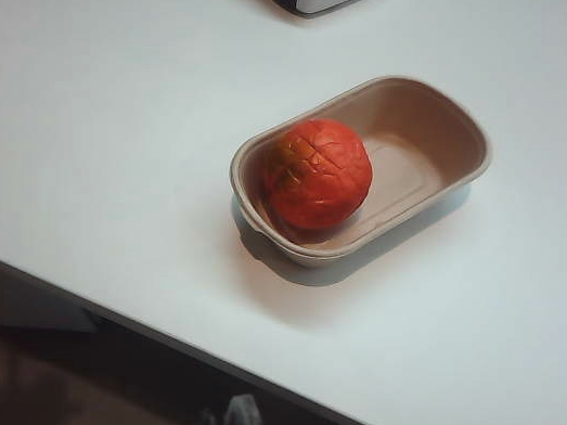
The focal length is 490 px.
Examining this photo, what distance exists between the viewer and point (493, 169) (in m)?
0.412

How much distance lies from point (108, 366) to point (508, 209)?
0.921m

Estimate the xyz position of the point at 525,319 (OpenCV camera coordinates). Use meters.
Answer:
(0.164, 0.073, 0.339)

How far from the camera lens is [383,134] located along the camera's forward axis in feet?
1.379

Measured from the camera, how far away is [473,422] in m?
0.299

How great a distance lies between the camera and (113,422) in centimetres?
98.9

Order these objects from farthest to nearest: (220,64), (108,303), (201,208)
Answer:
(220,64), (201,208), (108,303)

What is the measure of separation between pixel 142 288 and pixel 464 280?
22.5 centimetres

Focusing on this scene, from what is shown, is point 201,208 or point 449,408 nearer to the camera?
point 449,408

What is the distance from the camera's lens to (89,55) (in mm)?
458

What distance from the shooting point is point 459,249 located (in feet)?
1.201

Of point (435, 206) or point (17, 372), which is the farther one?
point (17, 372)

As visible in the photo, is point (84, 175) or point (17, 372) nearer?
point (84, 175)

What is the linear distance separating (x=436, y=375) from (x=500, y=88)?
0.286 m

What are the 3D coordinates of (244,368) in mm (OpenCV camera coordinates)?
(-25, 98, 307)

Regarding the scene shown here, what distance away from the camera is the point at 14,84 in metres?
0.432

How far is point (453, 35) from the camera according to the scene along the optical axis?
509 mm

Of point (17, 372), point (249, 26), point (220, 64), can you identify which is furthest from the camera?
point (17, 372)

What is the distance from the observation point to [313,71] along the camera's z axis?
0.467 metres

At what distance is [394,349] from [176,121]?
253 mm

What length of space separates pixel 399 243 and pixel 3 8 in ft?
1.458

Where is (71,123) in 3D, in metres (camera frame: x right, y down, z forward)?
(-0.177, -0.075, 0.410)

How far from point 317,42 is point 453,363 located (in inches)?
12.71
